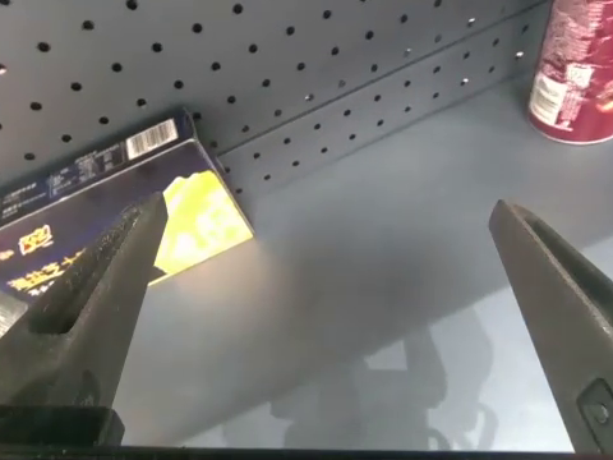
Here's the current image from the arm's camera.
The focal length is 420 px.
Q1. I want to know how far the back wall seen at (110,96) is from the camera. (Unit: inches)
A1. 9.2 inches

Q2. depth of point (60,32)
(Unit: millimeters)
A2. 202 millimeters

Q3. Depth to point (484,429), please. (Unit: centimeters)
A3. 22.3 centimeters

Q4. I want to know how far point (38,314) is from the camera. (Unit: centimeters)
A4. 8.0 centimeters

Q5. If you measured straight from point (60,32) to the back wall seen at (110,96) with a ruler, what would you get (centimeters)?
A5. 4.0 centimeters

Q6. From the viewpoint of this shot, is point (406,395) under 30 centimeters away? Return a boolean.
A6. True

